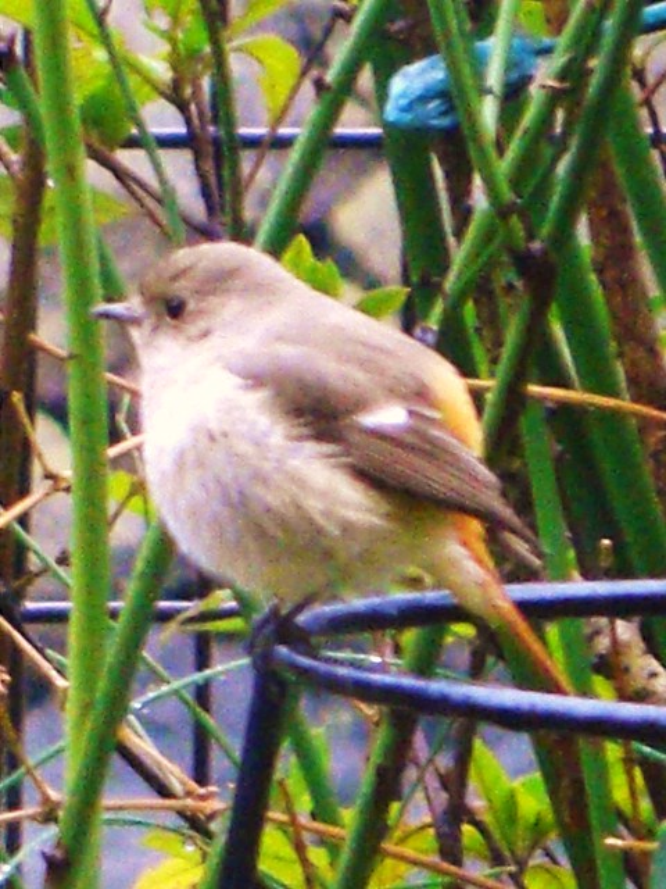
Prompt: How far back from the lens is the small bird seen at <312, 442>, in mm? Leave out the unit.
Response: 534

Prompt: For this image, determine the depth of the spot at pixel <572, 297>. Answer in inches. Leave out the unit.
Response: 21.4

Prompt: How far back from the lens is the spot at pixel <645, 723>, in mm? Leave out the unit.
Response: 378

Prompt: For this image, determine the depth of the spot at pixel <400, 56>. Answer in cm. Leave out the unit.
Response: 57.2

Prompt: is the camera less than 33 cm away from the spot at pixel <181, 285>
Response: no

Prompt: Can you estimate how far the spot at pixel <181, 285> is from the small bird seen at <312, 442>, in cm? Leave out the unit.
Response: 8.3

